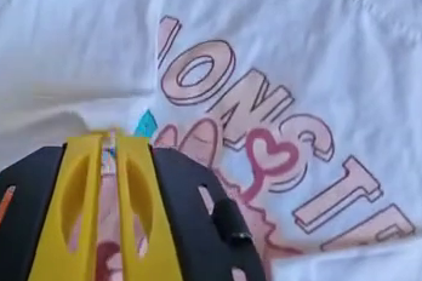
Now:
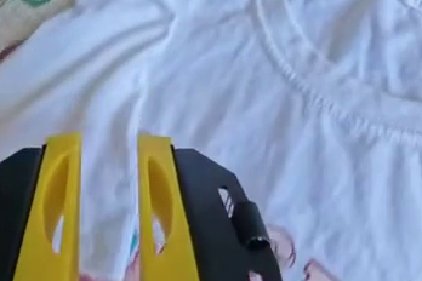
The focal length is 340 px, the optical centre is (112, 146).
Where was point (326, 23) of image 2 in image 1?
out of view
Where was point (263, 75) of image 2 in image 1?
out of view
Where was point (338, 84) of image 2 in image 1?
out of view
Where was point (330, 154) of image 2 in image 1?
[369, 52]
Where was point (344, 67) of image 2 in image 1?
out of view
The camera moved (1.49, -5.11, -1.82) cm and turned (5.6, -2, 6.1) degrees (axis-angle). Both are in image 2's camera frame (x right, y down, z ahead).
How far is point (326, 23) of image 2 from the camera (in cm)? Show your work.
Same point in image 1: out of view, so can't triangulate
Depth ≈ 17.0 cm
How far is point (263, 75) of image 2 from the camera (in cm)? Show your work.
Same point in image 1: out of view, so can't triangulate
Depth ≈ 18.3 cm
